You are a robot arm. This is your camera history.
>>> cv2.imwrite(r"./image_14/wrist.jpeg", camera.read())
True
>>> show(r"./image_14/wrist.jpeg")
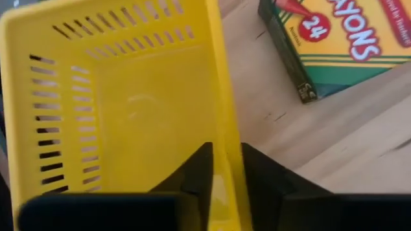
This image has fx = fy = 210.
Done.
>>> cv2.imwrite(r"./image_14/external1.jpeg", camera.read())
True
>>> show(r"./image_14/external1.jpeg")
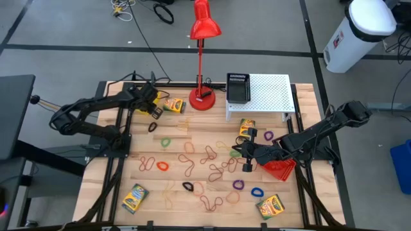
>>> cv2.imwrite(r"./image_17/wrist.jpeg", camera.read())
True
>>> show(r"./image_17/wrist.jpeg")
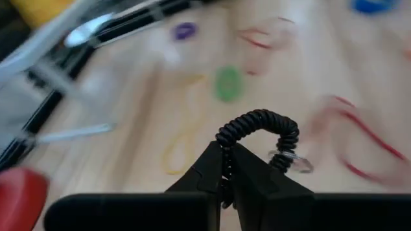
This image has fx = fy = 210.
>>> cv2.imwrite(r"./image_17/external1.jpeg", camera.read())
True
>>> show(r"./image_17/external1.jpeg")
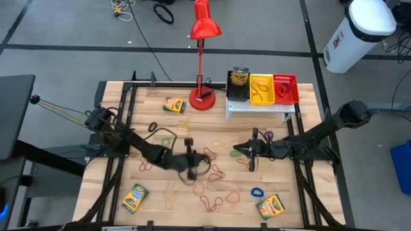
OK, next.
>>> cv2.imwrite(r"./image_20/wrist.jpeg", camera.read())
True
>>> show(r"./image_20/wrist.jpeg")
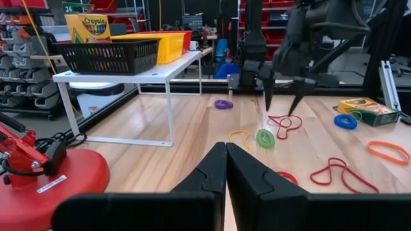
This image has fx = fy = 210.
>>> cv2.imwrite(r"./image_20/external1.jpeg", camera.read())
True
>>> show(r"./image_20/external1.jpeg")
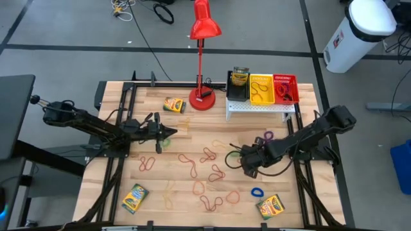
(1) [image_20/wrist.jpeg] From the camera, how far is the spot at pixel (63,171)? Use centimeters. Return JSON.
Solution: {"result_cm": 30.0}
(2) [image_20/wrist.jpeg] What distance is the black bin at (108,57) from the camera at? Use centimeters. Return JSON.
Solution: {"result_cm": 34.3}
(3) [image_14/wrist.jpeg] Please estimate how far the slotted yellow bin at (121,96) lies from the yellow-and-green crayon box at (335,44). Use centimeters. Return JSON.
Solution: {"result_cm": 14.4}
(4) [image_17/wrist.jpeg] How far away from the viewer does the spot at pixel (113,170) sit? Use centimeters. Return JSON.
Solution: {"result_cm": 26.0}
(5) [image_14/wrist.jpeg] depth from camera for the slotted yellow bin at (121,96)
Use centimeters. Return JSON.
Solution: {"result_cm": 16.0}
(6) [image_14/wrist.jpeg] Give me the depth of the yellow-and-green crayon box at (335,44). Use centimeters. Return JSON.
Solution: {"result_cm": 11.2}
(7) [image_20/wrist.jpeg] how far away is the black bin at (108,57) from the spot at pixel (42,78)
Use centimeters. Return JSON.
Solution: {"result_cm": 267.4}
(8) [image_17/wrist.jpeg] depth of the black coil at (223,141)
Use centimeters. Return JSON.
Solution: {"result_cm": 10.0}
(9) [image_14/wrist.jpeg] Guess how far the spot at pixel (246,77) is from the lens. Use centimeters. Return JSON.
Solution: {"result_cm": 14.8}
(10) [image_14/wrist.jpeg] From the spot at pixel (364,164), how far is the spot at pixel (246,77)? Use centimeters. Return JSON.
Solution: {"result_cm": 9.4}
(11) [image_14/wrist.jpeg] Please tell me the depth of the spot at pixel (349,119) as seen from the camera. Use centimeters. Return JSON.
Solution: {"result_cm": 13.4}
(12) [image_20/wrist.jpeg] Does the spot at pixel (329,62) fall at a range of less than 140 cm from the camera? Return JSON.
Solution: {"result": true}
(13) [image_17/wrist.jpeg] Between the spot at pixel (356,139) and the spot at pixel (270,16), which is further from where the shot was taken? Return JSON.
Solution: {"result": "spot at pixel (270,16)"}
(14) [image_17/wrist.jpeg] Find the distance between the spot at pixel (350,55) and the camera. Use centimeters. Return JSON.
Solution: {"result_cm": 22.0}
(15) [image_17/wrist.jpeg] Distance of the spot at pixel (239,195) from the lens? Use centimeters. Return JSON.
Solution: {"result_cm": 8.4}
